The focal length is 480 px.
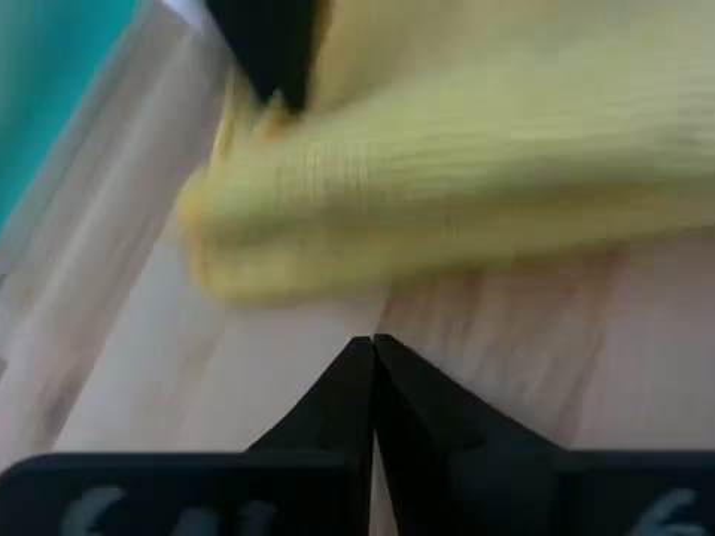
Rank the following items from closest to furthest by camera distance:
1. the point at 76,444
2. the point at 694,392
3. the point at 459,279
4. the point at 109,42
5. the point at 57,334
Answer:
the point at 694,392, the point at 459,279, the point at 76,444, the point at 57,334, the point at 109,42

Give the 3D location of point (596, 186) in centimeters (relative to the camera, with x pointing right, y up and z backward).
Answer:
(4.1, 1.4, -8.5)

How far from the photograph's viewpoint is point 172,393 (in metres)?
0.124

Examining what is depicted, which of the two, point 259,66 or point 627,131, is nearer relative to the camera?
point 627,131

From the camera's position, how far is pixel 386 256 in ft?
0.343

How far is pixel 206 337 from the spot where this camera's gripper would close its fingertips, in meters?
0.045

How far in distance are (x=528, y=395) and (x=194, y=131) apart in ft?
0.424

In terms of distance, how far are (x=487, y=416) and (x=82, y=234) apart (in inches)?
6.10

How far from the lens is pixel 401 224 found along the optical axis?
3.95 inches

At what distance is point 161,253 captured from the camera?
0.473 feet

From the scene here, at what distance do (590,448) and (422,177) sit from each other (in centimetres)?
5.5

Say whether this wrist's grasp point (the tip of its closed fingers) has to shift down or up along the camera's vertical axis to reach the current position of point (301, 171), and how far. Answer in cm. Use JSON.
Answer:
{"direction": "up", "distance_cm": 4.1}

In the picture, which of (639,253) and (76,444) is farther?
(76,444)

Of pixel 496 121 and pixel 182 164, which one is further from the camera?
pixel 182 164

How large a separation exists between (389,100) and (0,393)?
0.525 feet

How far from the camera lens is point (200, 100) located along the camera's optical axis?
0.530 ft

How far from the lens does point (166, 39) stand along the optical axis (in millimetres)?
183

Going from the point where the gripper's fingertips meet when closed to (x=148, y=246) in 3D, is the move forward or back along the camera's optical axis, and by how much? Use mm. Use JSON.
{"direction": "forward", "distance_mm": 38}

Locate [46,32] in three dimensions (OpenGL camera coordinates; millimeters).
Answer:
(-128, 97, -190)

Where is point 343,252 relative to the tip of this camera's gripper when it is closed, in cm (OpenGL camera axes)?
(-0.6, 2.4, 0.2)

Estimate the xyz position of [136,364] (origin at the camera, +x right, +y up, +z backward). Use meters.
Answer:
(-0.063, -0.027, -0.133)

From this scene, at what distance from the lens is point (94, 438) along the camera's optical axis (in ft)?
0.429

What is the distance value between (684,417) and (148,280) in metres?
0.133

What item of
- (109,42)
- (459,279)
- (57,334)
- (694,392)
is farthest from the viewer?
(109,42)

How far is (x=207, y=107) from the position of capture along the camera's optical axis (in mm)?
159

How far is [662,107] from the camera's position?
82 mm
